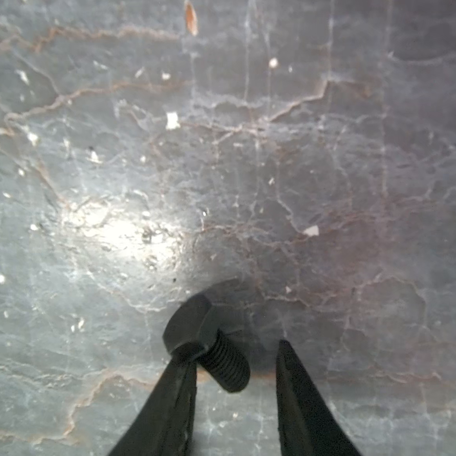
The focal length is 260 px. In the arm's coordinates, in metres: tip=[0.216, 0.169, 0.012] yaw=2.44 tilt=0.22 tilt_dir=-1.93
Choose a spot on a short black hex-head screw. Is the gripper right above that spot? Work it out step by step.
Short black hex-head screw: at (203, 341)
Where the gripper would land: (232, 361)
Error right in the picture ≈ -0.009 m
Error up in the picture ≈ 0.015 m
Picture right, in the arm's axes = (cos(yaw), sin(yaw)) = (cos(2.44), sin(2.44)) = (-0.764, 0.645)
Picture up, in the arm's axes = (-sin(yaw), cos(yaw)) = (-0.645, -0.764)
Move = error right × picture right + error up × picture up = -0.009 × (-0.764, 0.645) + 0.015 × (-0.645, -0.764) = (-0.003, -0.017) m
Goal = tip + move = (0.216, 0.169) + (-0.003, -0.017) = (0.213, 0.152) m
Length of the move = √((-0.003)² + (-0.017)²) = 0.017 m
Lined up (within 0.02 m)? 0.017 < 0.02, so yes
